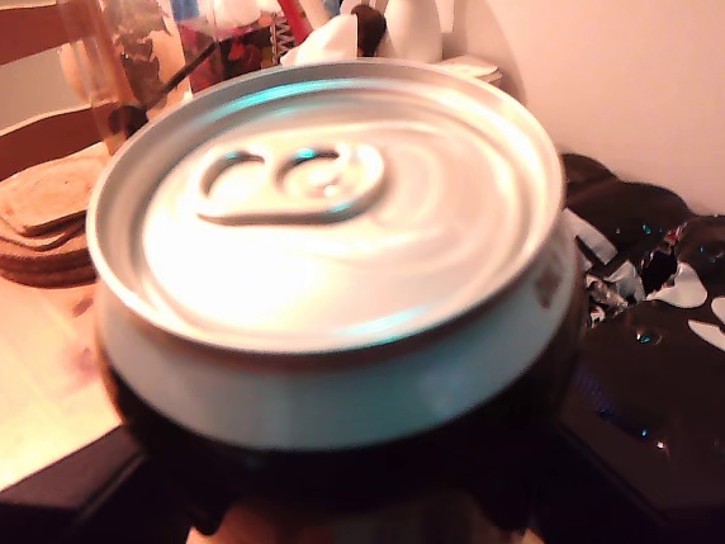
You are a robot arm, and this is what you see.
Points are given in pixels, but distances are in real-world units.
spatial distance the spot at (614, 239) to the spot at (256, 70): 50cm
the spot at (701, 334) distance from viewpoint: 35cm
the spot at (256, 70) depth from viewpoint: 73cm
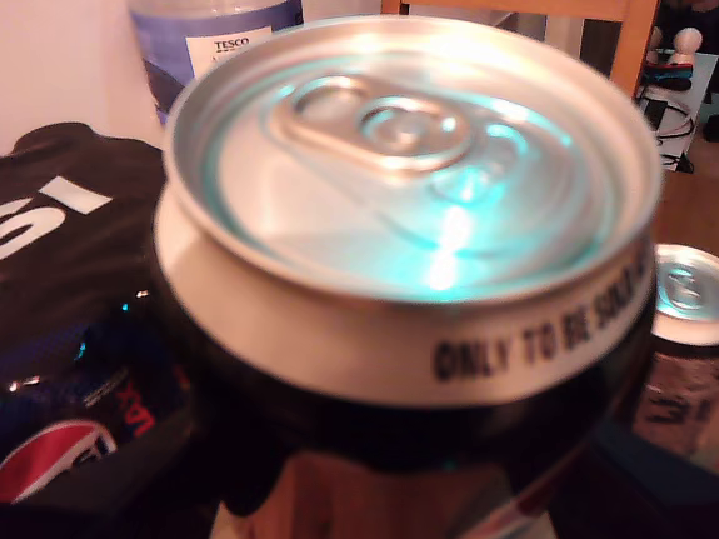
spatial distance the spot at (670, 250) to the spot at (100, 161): 35cm
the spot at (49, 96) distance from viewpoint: 47cm
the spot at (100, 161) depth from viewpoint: 38cm
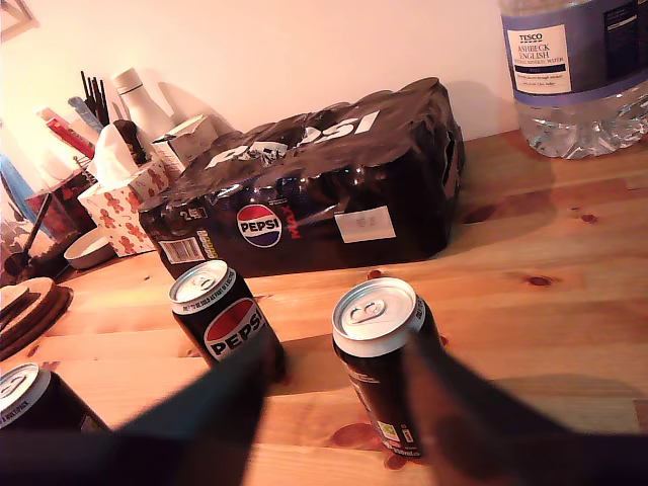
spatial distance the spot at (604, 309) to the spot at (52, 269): 87cm
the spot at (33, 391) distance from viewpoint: 35cm
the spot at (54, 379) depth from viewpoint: 37cm
